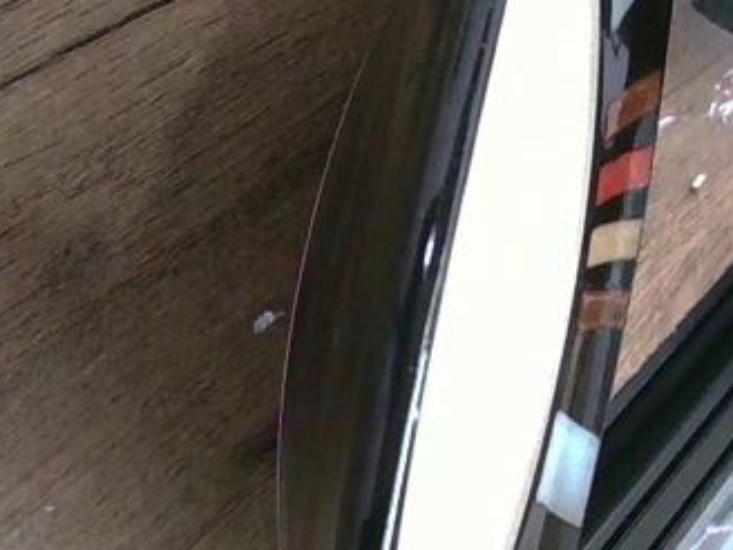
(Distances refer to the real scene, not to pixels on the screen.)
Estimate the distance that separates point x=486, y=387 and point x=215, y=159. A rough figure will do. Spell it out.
Eight centimetres.
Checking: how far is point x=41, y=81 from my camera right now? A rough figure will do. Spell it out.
Thirteen centimetres.
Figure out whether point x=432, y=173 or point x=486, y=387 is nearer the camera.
Point x=432, y=173.
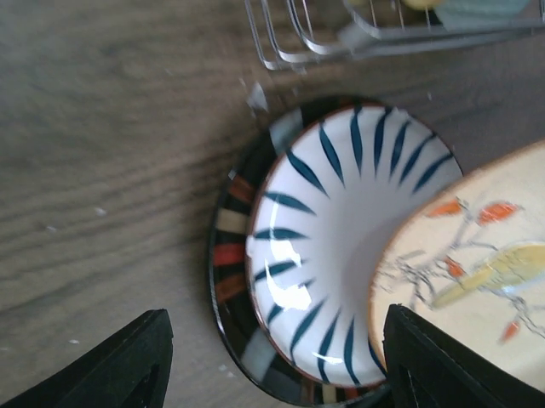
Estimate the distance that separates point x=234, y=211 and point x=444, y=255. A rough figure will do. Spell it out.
Fourteen centimetres.
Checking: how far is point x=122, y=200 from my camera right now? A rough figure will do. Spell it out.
Nineteen centimetres.
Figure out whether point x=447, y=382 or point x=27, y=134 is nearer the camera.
Point x=447, y=382.
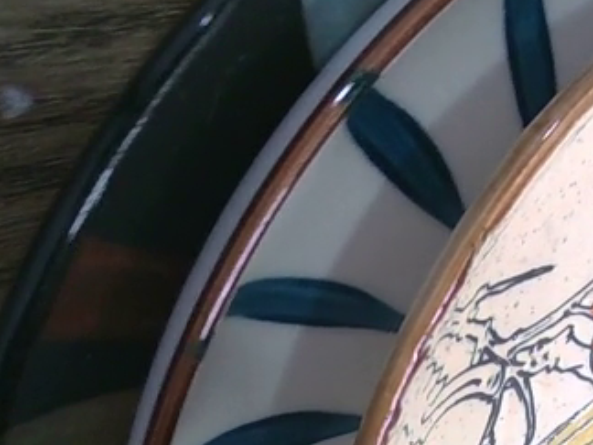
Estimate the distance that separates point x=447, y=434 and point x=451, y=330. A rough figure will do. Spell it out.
Two centimetres.
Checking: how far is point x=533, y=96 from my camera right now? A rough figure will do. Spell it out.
Ten centimetres.
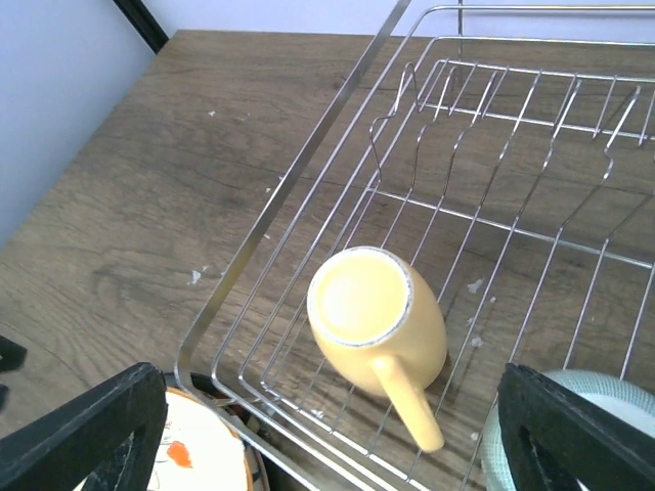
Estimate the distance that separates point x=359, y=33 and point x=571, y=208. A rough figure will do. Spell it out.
Thirty-five centimetres.
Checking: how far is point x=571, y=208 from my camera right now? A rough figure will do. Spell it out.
Thirty-two centimetres.
